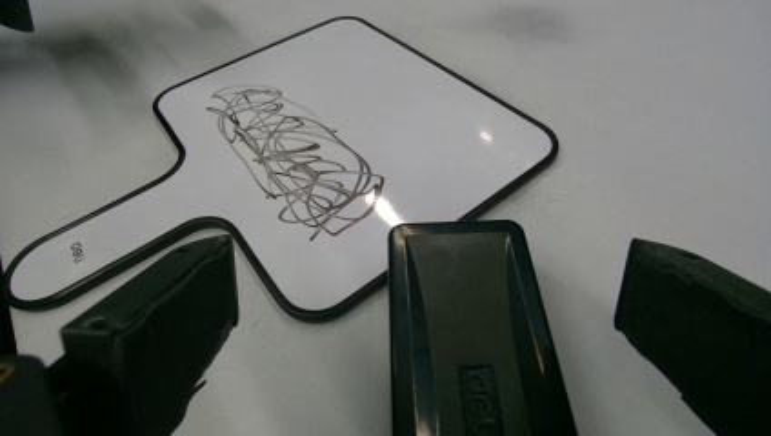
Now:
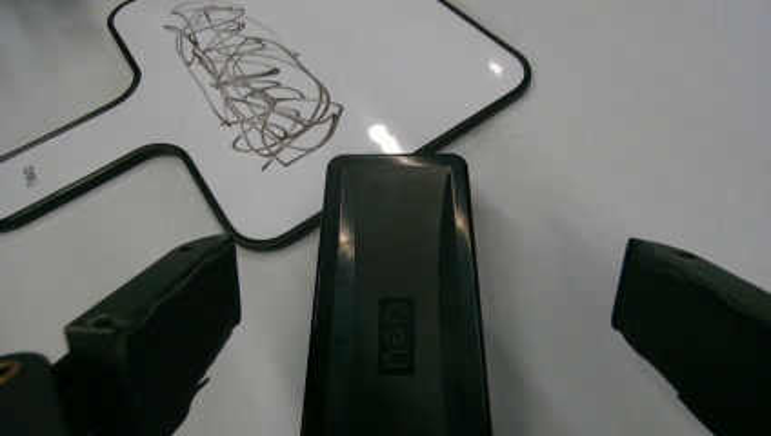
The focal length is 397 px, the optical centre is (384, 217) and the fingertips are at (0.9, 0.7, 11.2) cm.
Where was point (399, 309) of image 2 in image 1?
[480, 376]
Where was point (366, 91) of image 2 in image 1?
[402, 163]
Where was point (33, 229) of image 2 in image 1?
[79, 305]
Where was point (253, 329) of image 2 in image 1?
[312, 401]
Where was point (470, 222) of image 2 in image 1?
[535, 285]
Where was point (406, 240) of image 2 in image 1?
[476, 305]
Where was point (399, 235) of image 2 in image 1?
[468, 300]
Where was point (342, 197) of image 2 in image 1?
[406, 264]
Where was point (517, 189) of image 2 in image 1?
[562, 252]
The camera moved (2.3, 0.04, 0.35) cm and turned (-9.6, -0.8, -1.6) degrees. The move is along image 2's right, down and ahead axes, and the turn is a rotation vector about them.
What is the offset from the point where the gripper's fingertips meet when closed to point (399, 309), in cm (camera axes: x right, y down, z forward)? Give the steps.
In image 1: (480, 376)
Lens distortion: small
Corrected for the turn = (480, 376) rotated by (9.6, 0.8, 1.6) degrees = (477, 306)
Shift in x = 477 - 399 = 78 px
Pixels from centre = 477 - 384 = 93 px
Depth = (focal length * move right - pixels from centre * move ahead) / shift = (397 * 2.3 - 93 * 0.35) / 78 = (913.1 - 32.55) / 78 = 880.55 / 78 = 11.3 cm
Right of the camera = (x - centre x) * depth / focal length = (399 - 384) * 11.3 / 397 = 0.4 cm
Down from the camera = (y - centre y) * depth / focal length = (309 - 217) * 11.3 / 397 = 2.6 cm
From the fingertips = (right, down, depth) - fingertips = (0.4, 2.6, 11.3) - (0.9, 0.7, 11.2) = (-0.5, 1.9, 0.1) cm
Would closing now pinch that exact spot? no
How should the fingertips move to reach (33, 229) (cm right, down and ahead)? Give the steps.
In image 1: (79, 305)
Lens distortion: small
Corrected for the turn = (79, 305) rotated by (9.6, 0.8, 1.6) degrees = (93, 228)
Shift in x = 93 - 33 = 60 px
Pixels from centre = 93 - 384 = -291 px
Depth = (focal length * move right - pixels from centre * move ahead) / shift = (397 * 2.3 - (-291) * 0.35) / 60 = (913.1 - (-101.85)) / 60 = 1014.95 / 60 = 16.9 cm
Right of the camera ~ -15.1 cm
Down from the camera ~ 0.5 cm
From the fingertips = (right, down, depth) - fingertips = (-15.1, 0.5, 16.9) - (0.9, 0.7, 11.2) = (-16.0, -0.2, 5.7) cm
Would closing now pinch that exact spot? no
